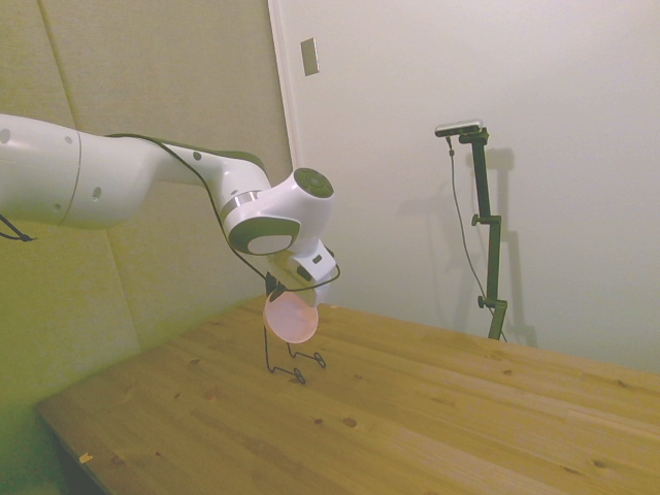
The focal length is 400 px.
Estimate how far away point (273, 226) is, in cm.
60.0
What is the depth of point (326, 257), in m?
0.733
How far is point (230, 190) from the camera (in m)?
0.617
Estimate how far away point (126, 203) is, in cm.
46.3
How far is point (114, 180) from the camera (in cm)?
44.5
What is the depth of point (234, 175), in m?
0.629
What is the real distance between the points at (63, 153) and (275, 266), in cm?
42.5
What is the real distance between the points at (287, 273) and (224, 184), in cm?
22.0
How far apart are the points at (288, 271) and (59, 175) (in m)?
0.424
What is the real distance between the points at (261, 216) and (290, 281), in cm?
21.3
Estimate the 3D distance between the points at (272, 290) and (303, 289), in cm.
10.9
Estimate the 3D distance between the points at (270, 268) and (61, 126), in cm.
43.4
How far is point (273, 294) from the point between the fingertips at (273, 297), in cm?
3.2
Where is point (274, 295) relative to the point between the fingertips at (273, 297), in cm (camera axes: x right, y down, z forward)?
0.6, -0.8, -3.0
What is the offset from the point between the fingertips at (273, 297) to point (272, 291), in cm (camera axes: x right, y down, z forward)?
0.2, -1.7, -3.1
